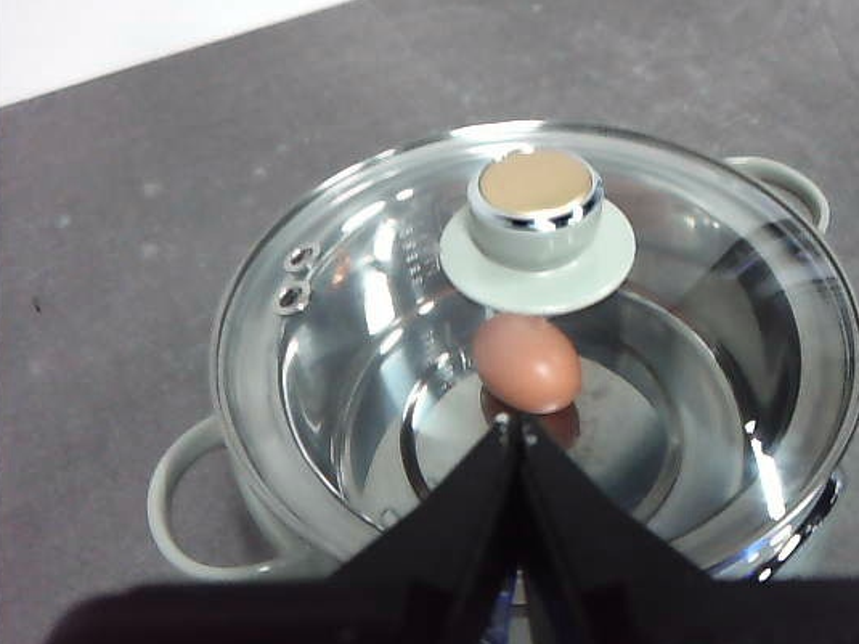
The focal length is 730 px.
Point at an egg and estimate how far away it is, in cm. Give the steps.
Location: (529, 365)
Edge pixels: (476, 364), (580, 364)
Apparent span = 580 − 476 = 104 px
Real span ≈ 4.2 cm
Depth = focal length × real span ÷ apparent span = 730 × 4.2 ÷ 104 = 29.5 cm
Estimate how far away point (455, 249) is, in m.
0.266
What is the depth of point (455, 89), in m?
0.616
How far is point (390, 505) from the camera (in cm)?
32.3
